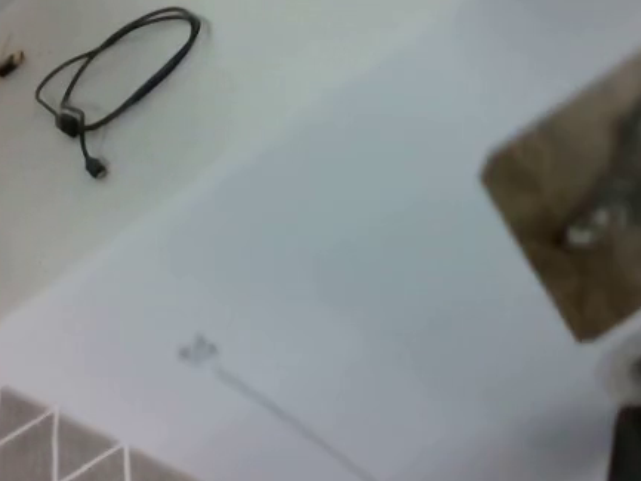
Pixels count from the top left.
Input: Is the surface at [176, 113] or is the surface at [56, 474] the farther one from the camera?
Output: The surface at [176, 113].
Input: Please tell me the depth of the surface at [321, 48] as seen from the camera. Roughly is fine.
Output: 52 cm.
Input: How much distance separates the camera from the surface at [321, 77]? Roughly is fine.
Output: 50 cm.
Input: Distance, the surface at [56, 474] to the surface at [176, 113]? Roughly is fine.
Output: 25 cm.
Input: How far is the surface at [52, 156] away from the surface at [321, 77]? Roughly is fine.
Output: 23 cm.
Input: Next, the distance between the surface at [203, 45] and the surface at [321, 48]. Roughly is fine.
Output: 12 cm.
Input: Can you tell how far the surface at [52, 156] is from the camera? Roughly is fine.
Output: 63 cm.
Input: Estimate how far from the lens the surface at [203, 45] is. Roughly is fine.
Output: 61 cm.
